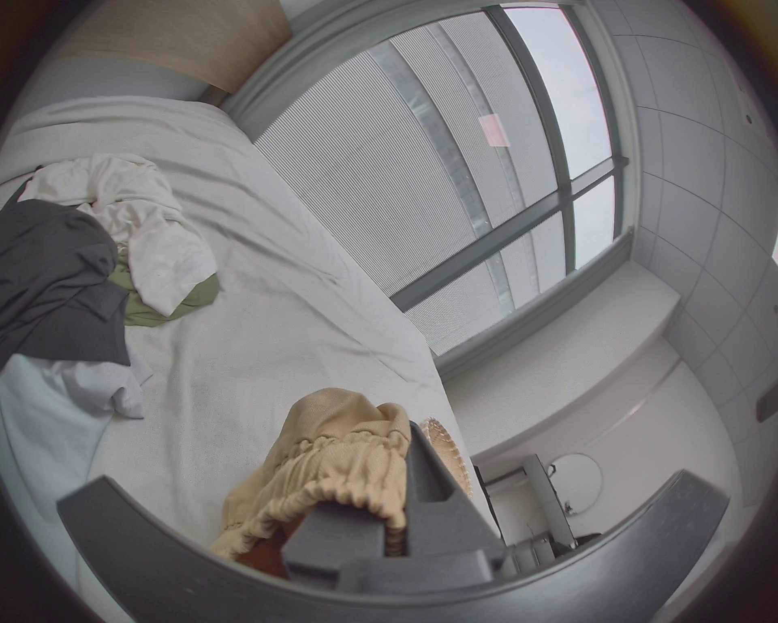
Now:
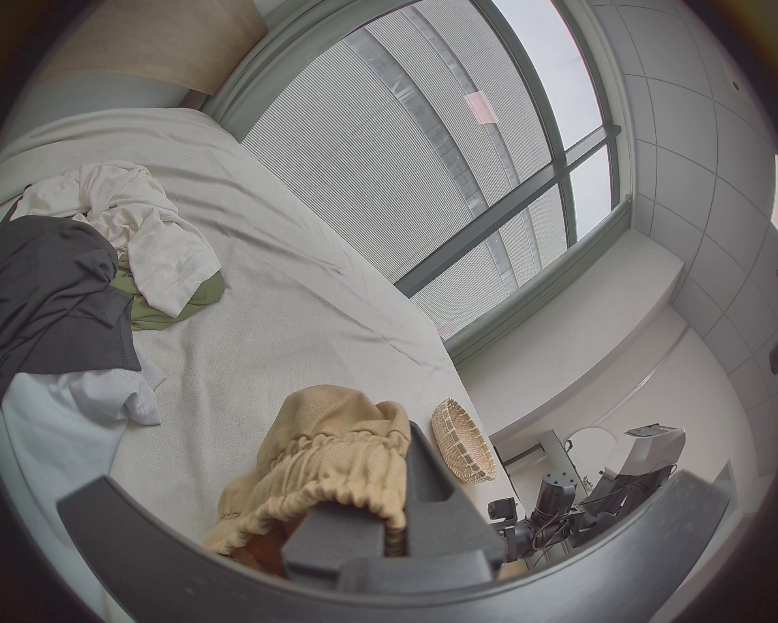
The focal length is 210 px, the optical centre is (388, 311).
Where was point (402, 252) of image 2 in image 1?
[402, 266]
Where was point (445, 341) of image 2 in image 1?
[435, 358]
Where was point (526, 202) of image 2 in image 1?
[530, 226]
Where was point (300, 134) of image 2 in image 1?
[313, 140]
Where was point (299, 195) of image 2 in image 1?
[305, 200]
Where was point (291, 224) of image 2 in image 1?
[293, 229]
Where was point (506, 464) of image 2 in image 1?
[486, 484]
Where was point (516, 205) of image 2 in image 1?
[520, 228]
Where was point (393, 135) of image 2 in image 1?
[403, 150]
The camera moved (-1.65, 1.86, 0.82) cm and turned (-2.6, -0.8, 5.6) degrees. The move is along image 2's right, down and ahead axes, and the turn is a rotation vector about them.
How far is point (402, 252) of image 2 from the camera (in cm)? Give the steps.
Same point in image 1: (402, 266)
Lens distortion: small
Without the rotation = (402, 266) rotated by (2.6, 0.8, -5.6) degrees = (400, 255)
Shift in y = 255 - 252 = 3 px, too small to triangulate
Depth ≈ 141.0 cm
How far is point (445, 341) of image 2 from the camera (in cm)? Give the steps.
Same point in image 1: (435, 358)
Lens distortion: small
Without the rotation = (435, 358) rotated by (2.6, 0.8, -5.6) degrees = (442, 343)
Shift in x = 442 - 445 = -3 px, too small to triangulate
Depth ≈ 187.2 cm
